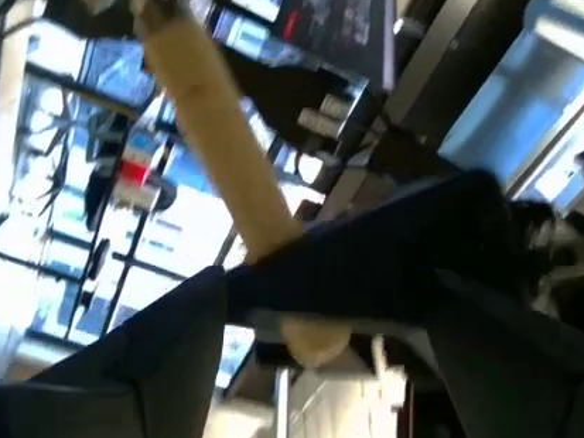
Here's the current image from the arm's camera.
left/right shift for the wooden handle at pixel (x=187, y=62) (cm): 3.5 left
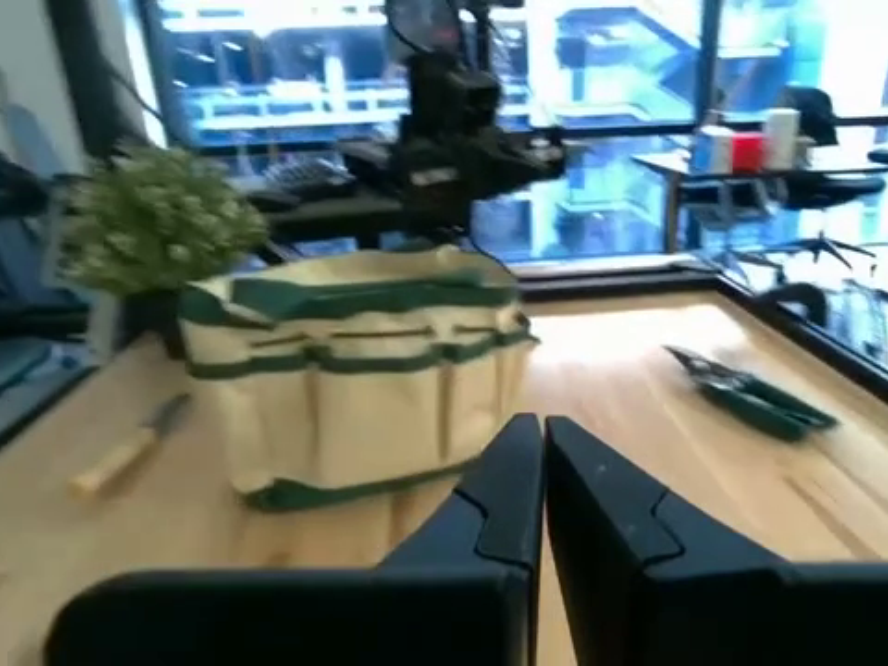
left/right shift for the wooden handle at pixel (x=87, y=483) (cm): 27.6 left
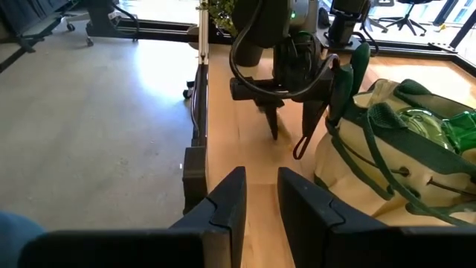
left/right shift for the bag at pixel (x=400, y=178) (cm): 12.7 right
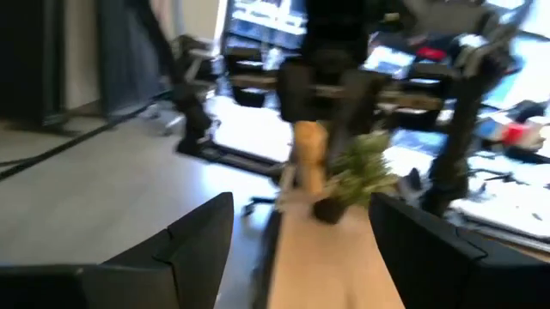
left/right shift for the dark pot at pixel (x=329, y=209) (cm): 8.3 right
